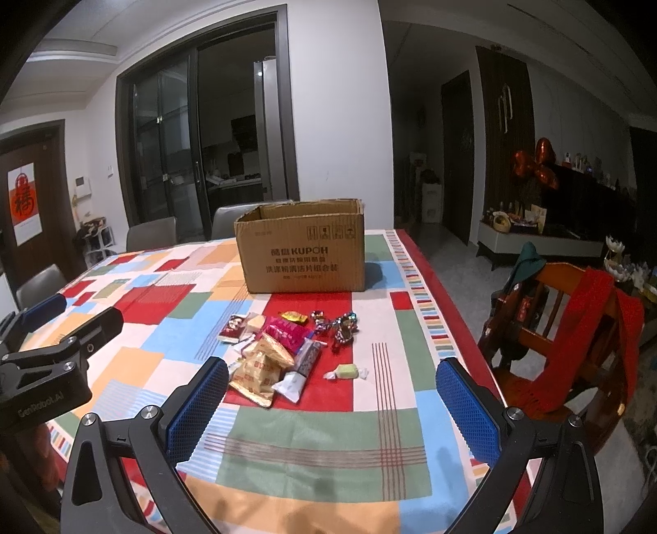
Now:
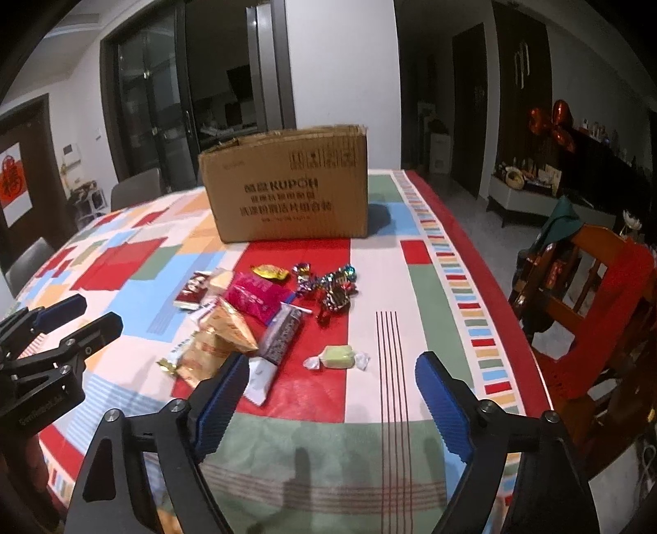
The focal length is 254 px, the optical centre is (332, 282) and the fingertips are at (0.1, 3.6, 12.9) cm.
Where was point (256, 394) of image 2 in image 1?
[292, 395]
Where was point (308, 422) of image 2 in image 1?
[329, 412]
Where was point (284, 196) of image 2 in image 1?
[302, 260]
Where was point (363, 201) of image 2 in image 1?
[361, 264]
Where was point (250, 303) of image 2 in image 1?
[283, 338]
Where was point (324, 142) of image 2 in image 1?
[333, 219]
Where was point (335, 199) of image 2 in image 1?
[340, 262]
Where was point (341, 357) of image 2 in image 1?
[350, 370]
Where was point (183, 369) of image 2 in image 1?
[233, 382]
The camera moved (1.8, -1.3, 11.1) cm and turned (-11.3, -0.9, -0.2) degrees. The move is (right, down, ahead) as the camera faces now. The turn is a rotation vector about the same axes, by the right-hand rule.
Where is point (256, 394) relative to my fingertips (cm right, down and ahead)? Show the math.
In image 1: (292, 395)
Lens distortion: large, but it has little effect on this depth
With the camera's turn undone = (292, 395) rotated by (11.3, 0.9, 0.2) degrees = (298, 339)
Parallax in y = 339 - 394 = -55 px
Pixels from centre = 339 - 282 = 57 px
Depth = (focal length * move down - pixels from centre * move ahead) / parallax = (254 * (-1.3) - 57 * 11.1) / (-55) = (-330.2 - 632.7) / (-55) = -962.9 / (-55) = 17.5 cm
Right of the camera ≈ -5.8 cm
Down from the camera ≈ 8.5 cm
Offset = (right, down, depth) - fingertips = (-5.8, 8.5, 17.5) - (0.1, 3.6, 12.9) = (-5.9, 4.9, 4.6) cm
Between the fingers? no
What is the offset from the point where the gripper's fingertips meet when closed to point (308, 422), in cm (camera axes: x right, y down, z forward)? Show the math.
In image 1: (329, 412)
Lens distortion: large, but it has little effect on this depth
With the camera's turn undone = (329, 412) rotated by (11.3, 0.9, 0.2) degrees = (333, 354)
Parallax in y = 354 - 422 = -68 px
Pixels from centre = 354 - 282 = 72 px
Depth = (focal length * move down - pixels from centre * move ahead) / parallax = (254 * (-1.3) - 72 * 11.1) / (-68) = (-330.2 - 799.2) / (-68) = -1129.4 / (-68) = 16.6 cm
Right of the camera ≈ -1.7 cm
Down from the camera ≈ 10.3 cm
Offset = (right, down, depth) - fingertips = (-1.7, 10.3, 16.6) - (0.1, 3.6, 12.9) = (-1.8, 6.7, 3.7) cm
Between the fingers? no
